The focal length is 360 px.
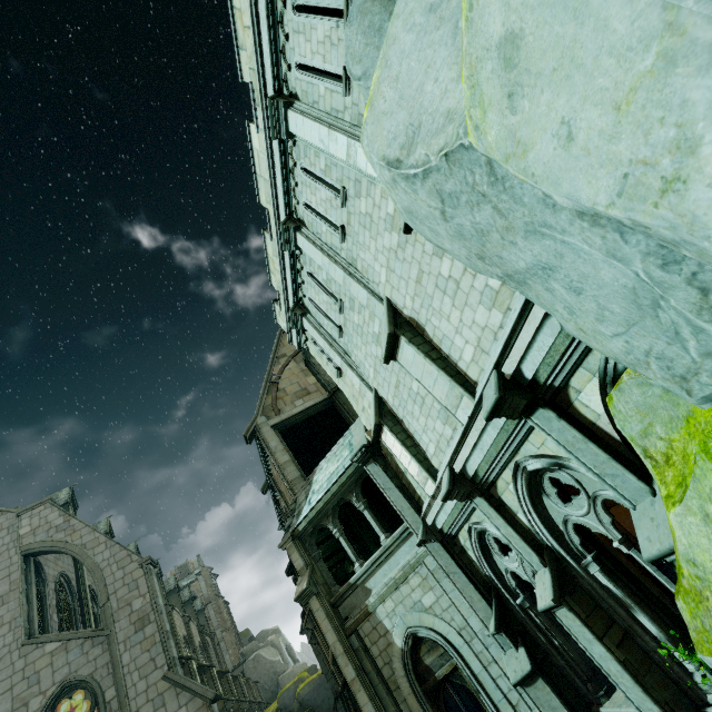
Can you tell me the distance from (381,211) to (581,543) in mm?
7540

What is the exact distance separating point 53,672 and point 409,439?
1786 cm

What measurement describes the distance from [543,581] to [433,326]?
17.3 ft

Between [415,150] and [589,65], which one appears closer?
[589,65]

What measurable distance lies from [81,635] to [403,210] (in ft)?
69.5

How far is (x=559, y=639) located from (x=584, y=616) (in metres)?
2.85

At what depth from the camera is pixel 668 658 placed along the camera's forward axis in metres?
5.67

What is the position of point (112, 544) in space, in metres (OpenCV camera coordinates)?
(-12.06, 9.35, 17.66)

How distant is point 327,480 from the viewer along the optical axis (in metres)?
13.3

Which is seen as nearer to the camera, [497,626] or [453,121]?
[453,121]

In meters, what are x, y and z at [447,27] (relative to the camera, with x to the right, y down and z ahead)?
(0.77, -2.77, 3.00)

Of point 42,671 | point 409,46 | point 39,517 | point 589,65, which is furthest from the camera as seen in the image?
point 39,517

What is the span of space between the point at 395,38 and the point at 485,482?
7.51 meters

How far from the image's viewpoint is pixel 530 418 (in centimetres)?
569

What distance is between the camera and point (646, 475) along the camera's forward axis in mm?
4695

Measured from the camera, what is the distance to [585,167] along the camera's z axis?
1511 millimetres

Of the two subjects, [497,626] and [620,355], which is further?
[497,626]

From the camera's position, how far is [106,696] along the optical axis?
551 inches

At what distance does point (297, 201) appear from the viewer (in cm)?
1071

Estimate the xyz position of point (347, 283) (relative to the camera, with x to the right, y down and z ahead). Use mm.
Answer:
(-227, -1981, 9680)

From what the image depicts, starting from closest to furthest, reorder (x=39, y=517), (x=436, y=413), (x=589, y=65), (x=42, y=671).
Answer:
1. (x=589, y=65)
2. (x=436, y=413)
3. (x=42, y=671)
4. (x=39, y=517)

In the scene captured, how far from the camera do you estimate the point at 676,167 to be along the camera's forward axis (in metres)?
1.17

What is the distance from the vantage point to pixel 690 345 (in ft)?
9.52
